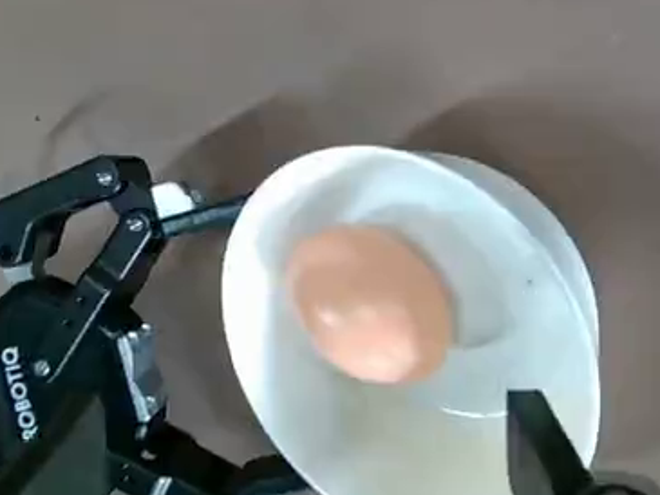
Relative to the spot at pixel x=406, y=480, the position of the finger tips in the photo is higher.
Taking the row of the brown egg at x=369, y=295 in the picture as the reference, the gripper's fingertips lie below it.
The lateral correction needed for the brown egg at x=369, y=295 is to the right.
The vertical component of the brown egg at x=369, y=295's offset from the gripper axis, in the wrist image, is 10 millimeters up.
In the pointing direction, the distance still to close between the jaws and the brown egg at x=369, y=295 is 41 millimeters.
